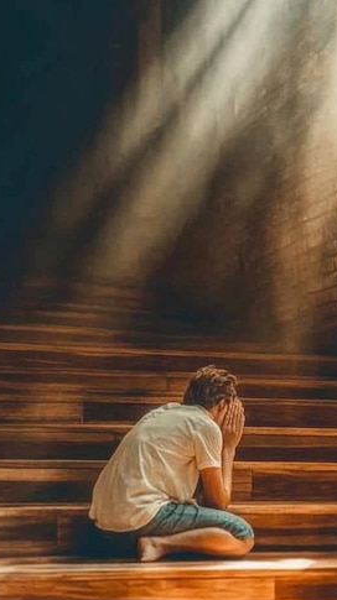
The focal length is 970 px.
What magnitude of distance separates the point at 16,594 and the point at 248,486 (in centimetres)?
127

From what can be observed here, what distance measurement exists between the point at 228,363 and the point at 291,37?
7.44 ft

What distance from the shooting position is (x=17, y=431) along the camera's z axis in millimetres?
4087

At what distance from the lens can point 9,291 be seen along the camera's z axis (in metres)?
6.45

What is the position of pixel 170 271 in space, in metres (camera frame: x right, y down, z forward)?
(0.01, -0.23, 7.73)

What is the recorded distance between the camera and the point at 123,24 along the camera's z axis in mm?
8871

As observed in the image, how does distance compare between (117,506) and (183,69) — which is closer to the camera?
(117,506)

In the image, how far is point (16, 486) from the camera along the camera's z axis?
12.3 ft

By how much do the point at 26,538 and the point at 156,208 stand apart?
488 cm

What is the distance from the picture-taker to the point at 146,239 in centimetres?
795

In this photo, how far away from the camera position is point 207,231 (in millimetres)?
7577

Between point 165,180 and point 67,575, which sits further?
point 165,180

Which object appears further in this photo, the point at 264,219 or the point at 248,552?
the point at 264,219

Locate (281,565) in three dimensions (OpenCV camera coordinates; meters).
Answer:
(0.38, 0.90, 3.27)

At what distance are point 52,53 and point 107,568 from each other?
656 cm

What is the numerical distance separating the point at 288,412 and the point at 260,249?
2.04 m

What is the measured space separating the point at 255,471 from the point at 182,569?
3.15 feet

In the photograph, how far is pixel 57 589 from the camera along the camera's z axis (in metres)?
3.09

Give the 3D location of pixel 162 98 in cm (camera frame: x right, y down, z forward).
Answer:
(-5, -176, 844)

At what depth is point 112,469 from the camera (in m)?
3.42

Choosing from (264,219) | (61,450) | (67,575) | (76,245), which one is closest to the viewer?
(67,575)

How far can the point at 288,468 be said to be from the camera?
4.10 m

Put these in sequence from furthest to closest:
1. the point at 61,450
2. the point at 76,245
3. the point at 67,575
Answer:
1. the point at 76,245
2. the point at 61,450
3. the point at 67,575
